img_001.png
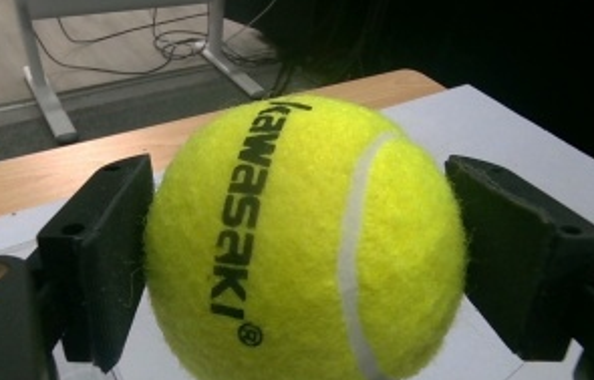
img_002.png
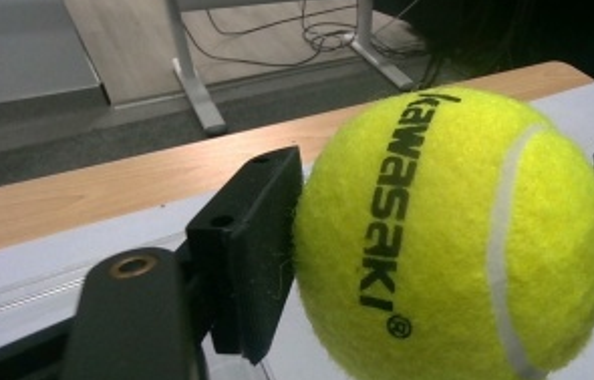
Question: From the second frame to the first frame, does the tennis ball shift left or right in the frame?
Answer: Left.

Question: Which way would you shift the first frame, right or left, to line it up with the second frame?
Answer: Right.

